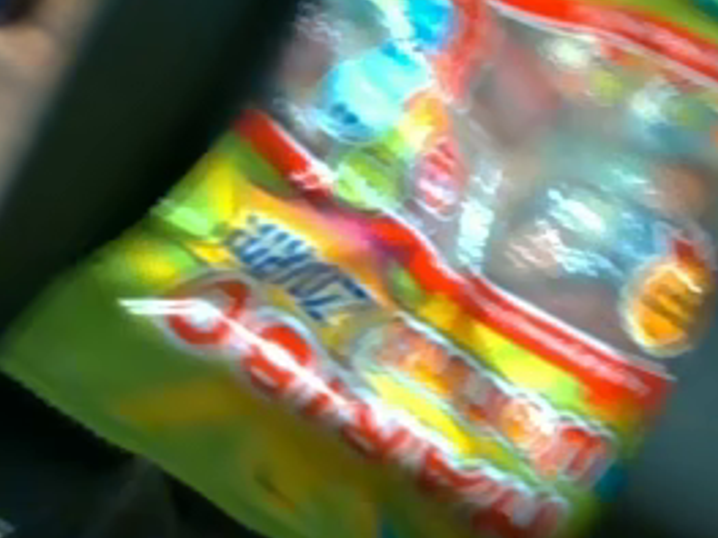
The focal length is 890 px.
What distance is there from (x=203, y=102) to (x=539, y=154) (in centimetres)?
8.4

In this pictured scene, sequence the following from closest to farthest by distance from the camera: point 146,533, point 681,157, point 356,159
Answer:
1. point 146,533
2. point 681,157
3. point 356,159

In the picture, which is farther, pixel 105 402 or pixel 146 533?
pixel 105 402

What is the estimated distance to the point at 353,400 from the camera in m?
0.213

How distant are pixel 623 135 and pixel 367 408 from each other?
0.287ft

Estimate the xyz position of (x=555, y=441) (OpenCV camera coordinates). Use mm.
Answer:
(47, 41, 208)

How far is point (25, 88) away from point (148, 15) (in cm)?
8.9

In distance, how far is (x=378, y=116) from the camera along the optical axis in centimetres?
21.5

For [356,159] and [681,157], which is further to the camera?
[356,159]

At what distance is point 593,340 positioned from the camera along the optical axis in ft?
0.672

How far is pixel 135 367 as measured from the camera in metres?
0.217

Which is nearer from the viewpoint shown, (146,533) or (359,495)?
(146,533)

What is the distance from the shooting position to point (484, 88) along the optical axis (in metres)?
0.202

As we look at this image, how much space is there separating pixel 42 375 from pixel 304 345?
0.186 ft

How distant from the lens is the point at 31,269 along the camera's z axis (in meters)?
0.200

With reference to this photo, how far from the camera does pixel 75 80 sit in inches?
6.90

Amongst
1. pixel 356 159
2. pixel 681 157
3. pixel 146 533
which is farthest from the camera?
pixel 356 159

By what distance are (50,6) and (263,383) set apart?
0.123 metres

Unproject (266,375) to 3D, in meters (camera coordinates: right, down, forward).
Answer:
(-0.021, 0.025, 0.216)

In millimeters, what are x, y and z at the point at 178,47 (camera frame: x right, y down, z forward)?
(-39, -49, 201)

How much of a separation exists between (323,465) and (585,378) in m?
0.065

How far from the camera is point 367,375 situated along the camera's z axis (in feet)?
0.694

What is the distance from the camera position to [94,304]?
8.55 inches
